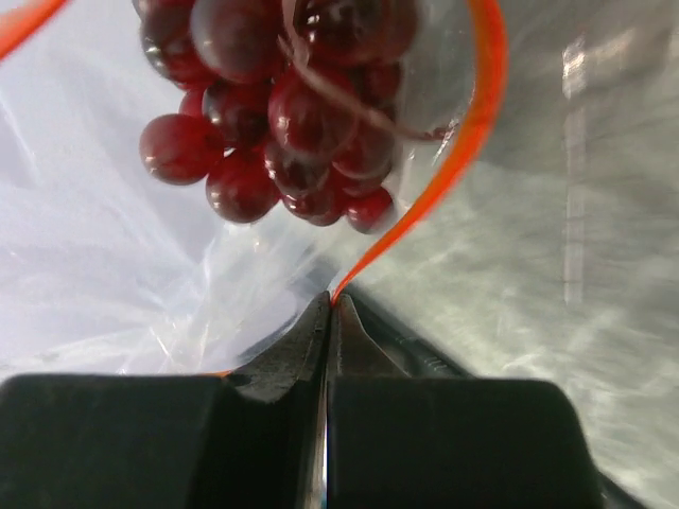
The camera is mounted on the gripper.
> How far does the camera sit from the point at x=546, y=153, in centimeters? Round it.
14
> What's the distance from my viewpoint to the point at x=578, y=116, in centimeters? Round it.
12
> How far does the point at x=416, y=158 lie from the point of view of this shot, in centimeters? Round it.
20
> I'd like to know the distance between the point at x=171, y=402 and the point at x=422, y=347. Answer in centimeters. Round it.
32
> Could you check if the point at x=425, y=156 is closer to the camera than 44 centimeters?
Yes
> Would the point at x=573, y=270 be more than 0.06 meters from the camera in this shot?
Yes
